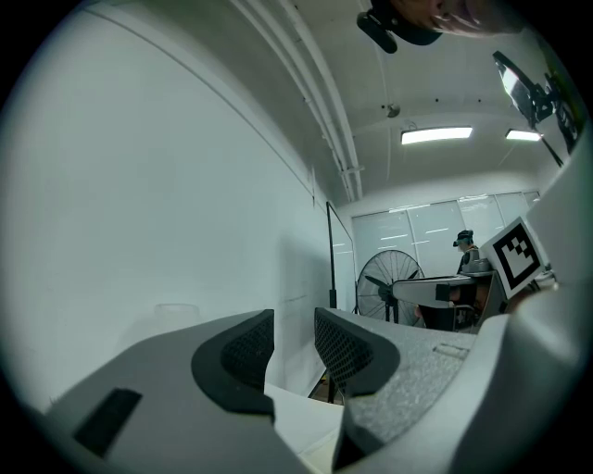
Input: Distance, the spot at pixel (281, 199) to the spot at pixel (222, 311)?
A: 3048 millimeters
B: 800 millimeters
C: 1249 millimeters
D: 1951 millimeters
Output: B
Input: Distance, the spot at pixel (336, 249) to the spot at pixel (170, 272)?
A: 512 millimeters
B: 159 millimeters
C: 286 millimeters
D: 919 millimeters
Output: D
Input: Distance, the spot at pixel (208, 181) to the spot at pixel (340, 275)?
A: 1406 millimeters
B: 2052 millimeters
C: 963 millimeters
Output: C
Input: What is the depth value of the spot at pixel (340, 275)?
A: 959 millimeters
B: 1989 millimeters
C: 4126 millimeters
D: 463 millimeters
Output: A
